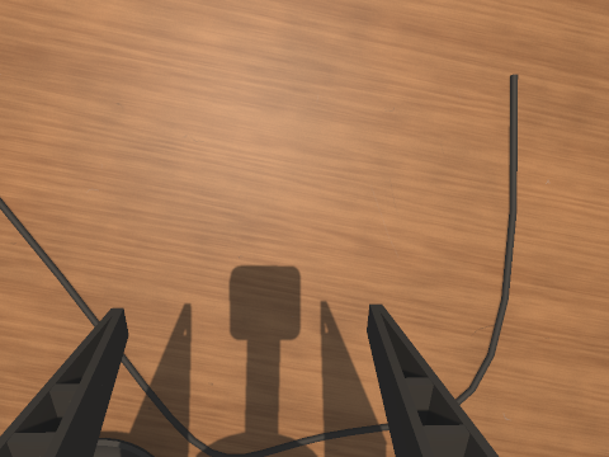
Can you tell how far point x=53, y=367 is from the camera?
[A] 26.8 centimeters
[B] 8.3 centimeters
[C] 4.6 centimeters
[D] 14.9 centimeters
A

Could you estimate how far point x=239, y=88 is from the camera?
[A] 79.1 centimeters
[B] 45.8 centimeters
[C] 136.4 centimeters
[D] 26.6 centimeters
D

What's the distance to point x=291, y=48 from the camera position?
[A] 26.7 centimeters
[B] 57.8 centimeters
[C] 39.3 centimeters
A

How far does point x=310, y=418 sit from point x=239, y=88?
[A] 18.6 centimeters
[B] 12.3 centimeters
A

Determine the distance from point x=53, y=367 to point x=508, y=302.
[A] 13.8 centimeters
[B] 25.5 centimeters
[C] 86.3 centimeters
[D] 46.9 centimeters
B

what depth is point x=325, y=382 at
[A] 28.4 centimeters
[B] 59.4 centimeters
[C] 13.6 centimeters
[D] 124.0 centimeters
A

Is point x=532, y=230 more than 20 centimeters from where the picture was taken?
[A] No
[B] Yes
B

